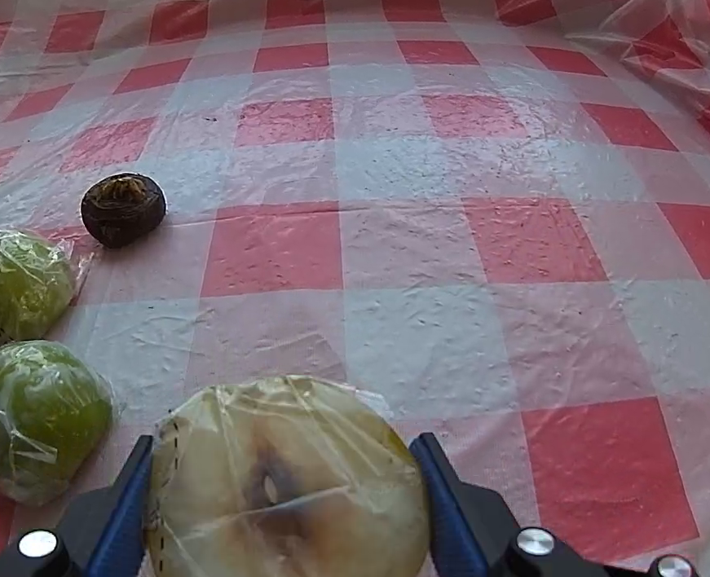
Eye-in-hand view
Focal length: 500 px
Estimate depth: the surface at <320, 77>.
=> 13.2 inches
Estimate depth: the surface at <438, 473>.
=> 4.0 inches
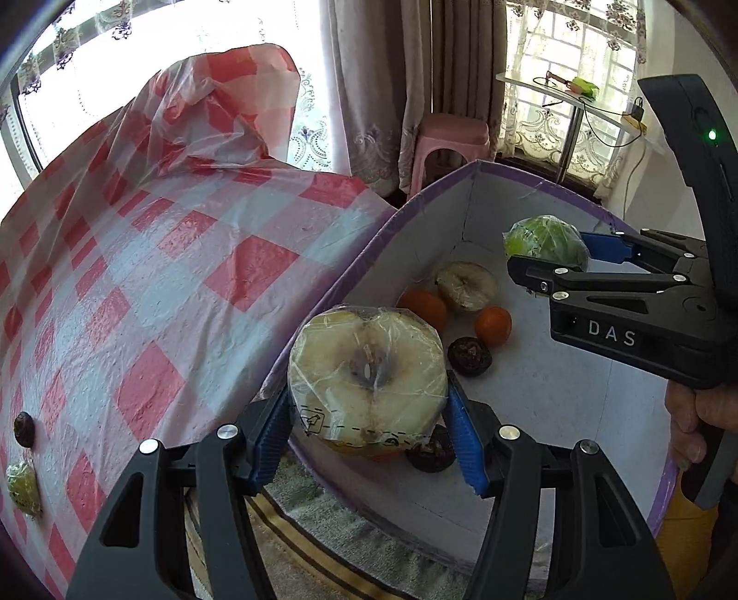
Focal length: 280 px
Estimate depth: the surface at <562, 397>.
=> 8.7 inches
Estimate depth: the surface at <358, 116>.
=> 34.3 inches
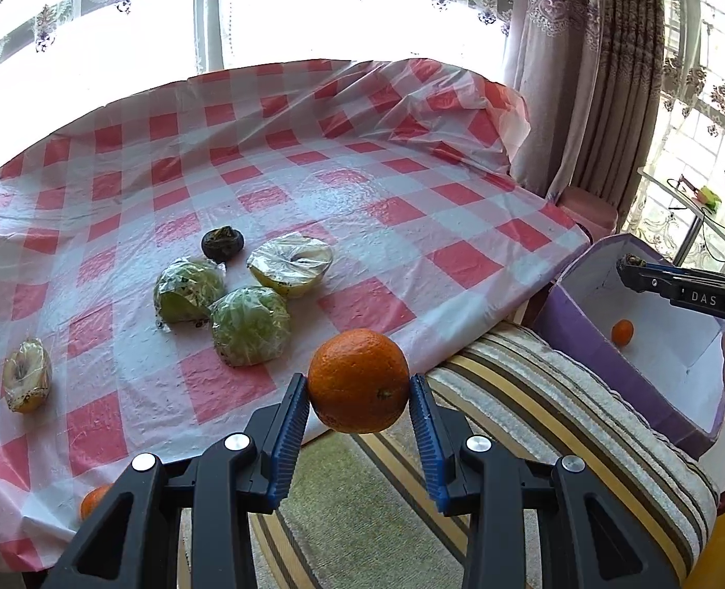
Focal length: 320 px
Estimate depth: the surface at <507, 466>.
=> 2.4 inches
Estimate depth: the surface at <179, 77>.
=> 21.2 inches
